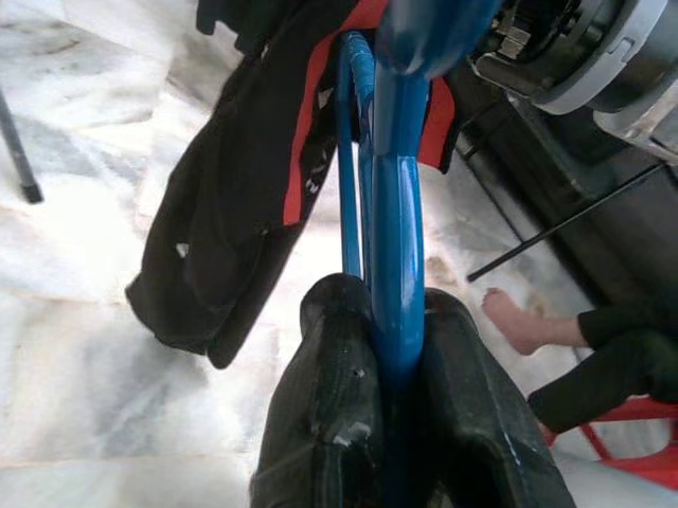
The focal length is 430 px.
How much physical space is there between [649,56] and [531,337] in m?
0.99

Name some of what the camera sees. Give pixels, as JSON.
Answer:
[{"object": "blue wire", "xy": [394, 275]}]

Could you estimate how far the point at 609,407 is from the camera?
0.88m

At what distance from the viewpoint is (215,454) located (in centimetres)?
73.1

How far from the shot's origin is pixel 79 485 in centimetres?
62.5

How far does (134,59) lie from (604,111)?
3.672 ft

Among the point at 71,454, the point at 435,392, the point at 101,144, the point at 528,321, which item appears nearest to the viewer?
the point at 435,392

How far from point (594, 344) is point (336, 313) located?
1.02 m

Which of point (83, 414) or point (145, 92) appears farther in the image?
point (145, 92)

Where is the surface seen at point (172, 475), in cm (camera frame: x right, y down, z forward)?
(-27.2, 35.4, 68.6)

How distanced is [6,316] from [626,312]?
1.14 metres

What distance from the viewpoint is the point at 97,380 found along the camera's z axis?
0.69m

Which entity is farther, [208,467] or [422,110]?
[208,467]

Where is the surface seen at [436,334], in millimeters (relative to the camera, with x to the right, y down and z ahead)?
(16, 13, 70)

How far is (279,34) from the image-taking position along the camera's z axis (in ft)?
0.64

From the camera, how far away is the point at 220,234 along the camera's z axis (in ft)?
1.02

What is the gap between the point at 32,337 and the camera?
67.4cm

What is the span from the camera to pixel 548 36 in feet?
0.53
